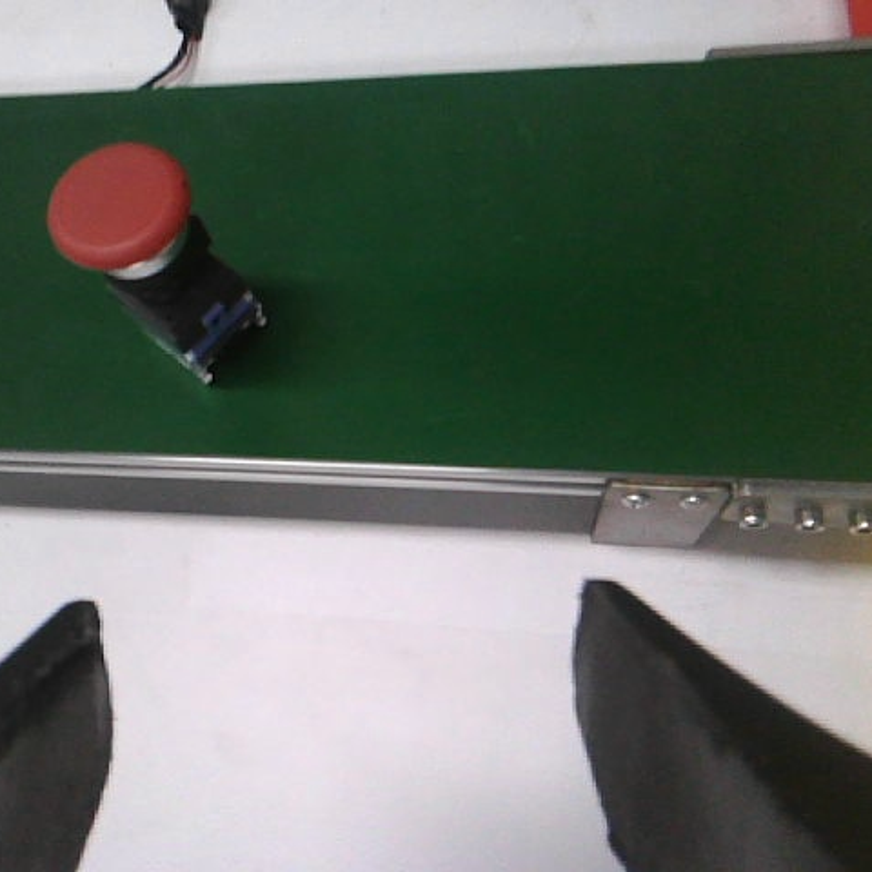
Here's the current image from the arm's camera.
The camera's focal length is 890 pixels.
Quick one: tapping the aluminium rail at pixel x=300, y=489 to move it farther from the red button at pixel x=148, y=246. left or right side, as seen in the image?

left

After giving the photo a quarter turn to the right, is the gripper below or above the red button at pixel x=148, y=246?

below

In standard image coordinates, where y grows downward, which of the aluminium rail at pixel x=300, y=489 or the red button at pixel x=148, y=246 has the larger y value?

the aluminium rail

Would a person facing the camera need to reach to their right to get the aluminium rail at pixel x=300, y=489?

yes

